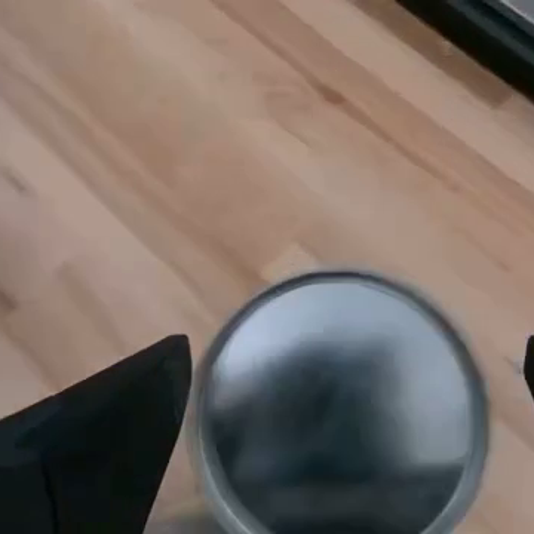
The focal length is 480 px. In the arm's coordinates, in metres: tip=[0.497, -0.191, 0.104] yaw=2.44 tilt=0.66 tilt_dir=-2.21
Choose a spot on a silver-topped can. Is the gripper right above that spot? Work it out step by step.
Silver-topped can: at (338, 399)
Going straight down, the gripper lands at: (367, 355)
Offset right in the picture ~ -0.007 m
Offset up in the picture ~ -0.010 m
Picture right, in the arm's axes = (cos(yaw), sin(yaw)) = (cos(2.44), sin(2.44)) = (-0.764, 0.645)
Picture up, in the arm's axes = (-sin(yaw), cos(yaw)) = (-0.645, -0.764)
Move = offset right * picture right + offset up * picture up = -0.007 * (-0.764, 0.645) + (-0.010) * (-0.645, -0.764) = (0.012, 0.003) m
New position = tip + move = (0.497, -0.191) + (0.012, 0.003) = (0.509, -0.188) m
Distance to move = sqrt(0.012**2 + 0.003**2) = 0.012 m
Lined up (within 0.02 m)? 0.012 < 0.02, so yes
